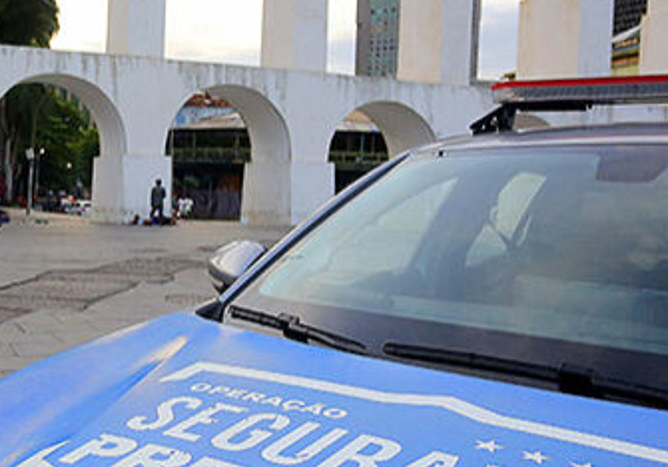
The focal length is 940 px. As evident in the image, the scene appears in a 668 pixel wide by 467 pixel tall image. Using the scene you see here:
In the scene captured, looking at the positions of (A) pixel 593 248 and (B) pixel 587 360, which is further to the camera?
(A) pixel 593 248

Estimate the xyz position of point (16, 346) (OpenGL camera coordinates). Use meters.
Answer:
(-2.35, -0.84, -6.78)

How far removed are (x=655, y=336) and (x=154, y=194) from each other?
24709mm

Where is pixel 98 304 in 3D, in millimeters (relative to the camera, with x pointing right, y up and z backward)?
(-2356, -712, -9256)

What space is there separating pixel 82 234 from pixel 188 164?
132 feet

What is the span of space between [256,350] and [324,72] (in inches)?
1076

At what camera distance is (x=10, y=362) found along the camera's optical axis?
6.19m

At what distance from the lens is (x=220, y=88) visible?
2753 cm

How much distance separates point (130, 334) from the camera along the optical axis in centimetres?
215

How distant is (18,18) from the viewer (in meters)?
37.0

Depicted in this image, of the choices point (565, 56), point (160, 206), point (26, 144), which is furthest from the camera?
point (26, 144)

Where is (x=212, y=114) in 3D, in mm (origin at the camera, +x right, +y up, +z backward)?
(-9229, 9003, -71074)

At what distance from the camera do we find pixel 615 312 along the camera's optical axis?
1873 mm

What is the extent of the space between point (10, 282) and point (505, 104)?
8.60m

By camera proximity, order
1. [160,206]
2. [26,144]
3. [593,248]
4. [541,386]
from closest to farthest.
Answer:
1. [541,386]
2. [593,248]
3. [160,206]
4. [26,144]

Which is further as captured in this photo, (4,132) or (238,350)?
(4,132)

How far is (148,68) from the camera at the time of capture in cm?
2614

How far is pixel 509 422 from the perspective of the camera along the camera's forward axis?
56.7 inches

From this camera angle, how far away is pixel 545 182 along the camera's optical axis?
7.68 feet

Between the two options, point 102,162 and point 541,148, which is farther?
point 102,162

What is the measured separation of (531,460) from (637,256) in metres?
0.82

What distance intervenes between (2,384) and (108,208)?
25.3 meters

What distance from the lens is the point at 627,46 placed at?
5254 centimetres
